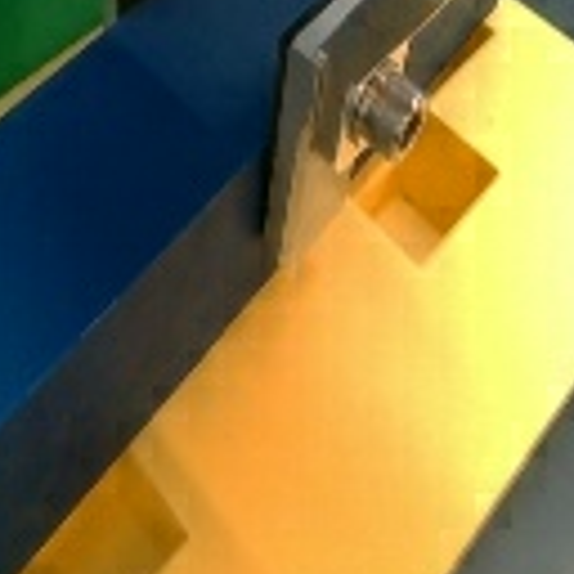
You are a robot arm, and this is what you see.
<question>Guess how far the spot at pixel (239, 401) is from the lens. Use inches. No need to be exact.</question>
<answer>That's 6 in.</answer>
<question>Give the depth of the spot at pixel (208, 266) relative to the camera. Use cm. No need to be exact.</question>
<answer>The spot at pixel (208, 266) sits about 12 cm away.</answer>
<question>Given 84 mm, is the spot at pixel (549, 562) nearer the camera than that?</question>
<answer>no</answer>
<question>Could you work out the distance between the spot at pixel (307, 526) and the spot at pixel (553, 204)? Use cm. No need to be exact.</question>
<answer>~9 cm</answer>
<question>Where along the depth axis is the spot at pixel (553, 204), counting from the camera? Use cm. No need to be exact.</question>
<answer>It's 18 cm away.</answer>
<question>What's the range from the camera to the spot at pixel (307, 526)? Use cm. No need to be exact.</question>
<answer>13 cm, roughly.</answer>
